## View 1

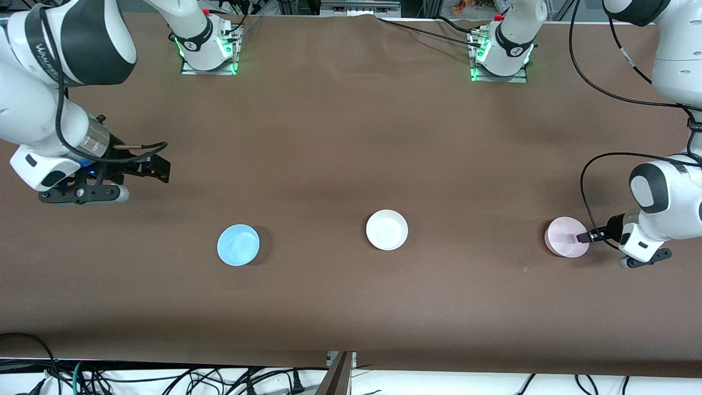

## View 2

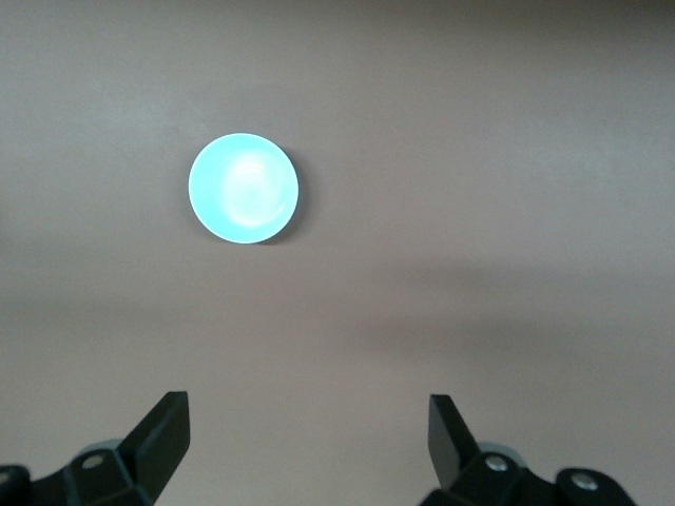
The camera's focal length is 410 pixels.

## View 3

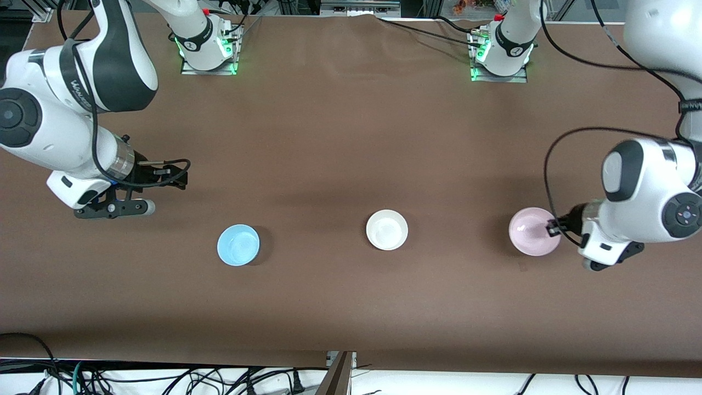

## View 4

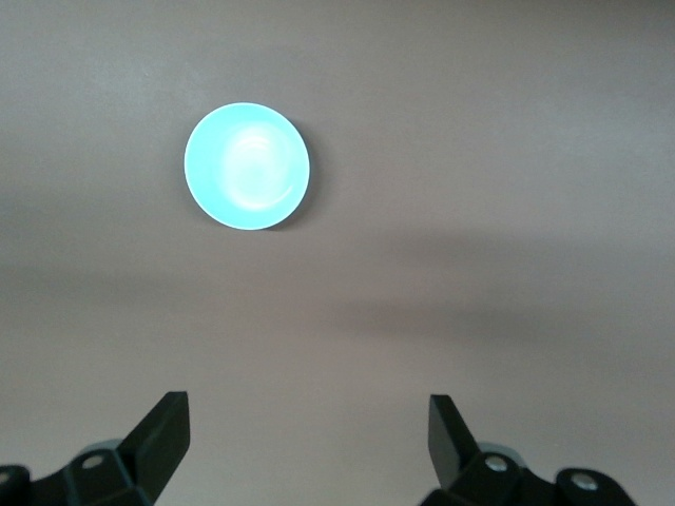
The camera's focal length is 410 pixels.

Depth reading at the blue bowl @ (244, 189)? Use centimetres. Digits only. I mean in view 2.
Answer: 48.4
